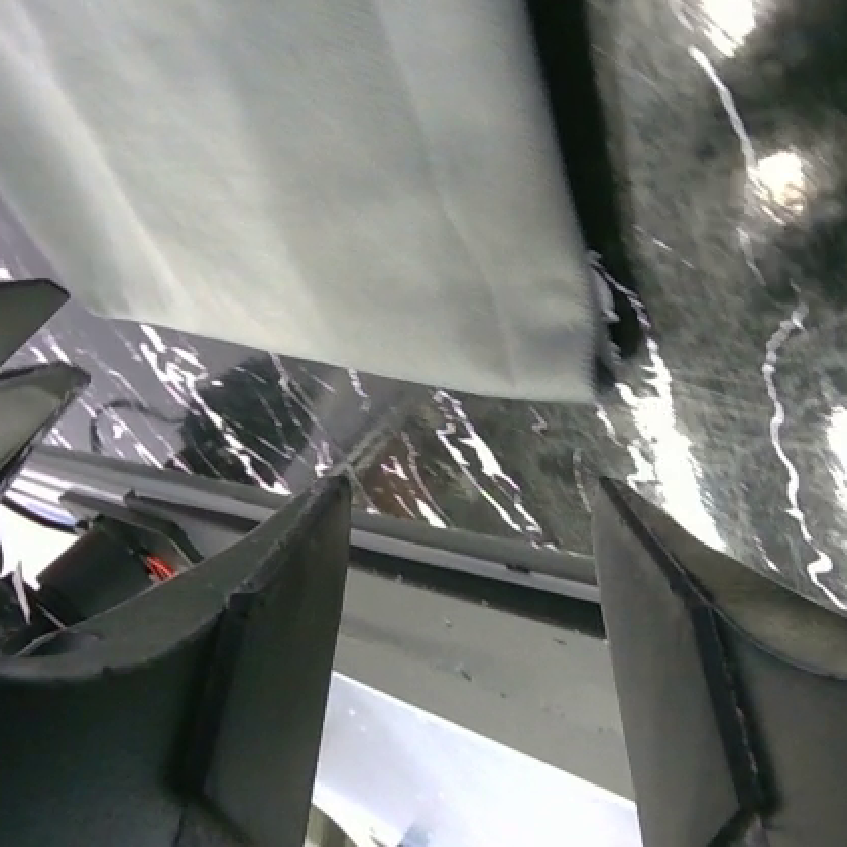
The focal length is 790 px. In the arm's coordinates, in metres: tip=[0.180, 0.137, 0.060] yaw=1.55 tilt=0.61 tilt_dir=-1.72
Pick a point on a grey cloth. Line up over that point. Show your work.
Grey cloth: pixel (261, 119)
Where the gripper would land: (589, 354)
Error right in the picture ≈ -0.079 m
Error up in the picture ≈ 0.039 m
Picture right, in the arm's axes = (cos(yaw), sin(yaw)) = (cos(1.55), sin(1.55)) = (0.021, 1.000)
Picture up, in the arm's axes = (-sin(yaw), cos(yaw)) = (-1.000, 0.021)
Move = error right · picture right + error up · picture up = -0.079 · (0.021, 1.000) + 0.039 · (-1.000, 0.021) = (-0.041, -0.078) m
Goal = tip + move = (0.180, 0.137) + (-0.041, -0.078) = (0.139, 0.059) m
Length of the move = √((-0.041)² + (-0.078)²) = 0.088 m
Lined up before moving (within 0.02 m)? 0.088 ≥ 0.02, so no
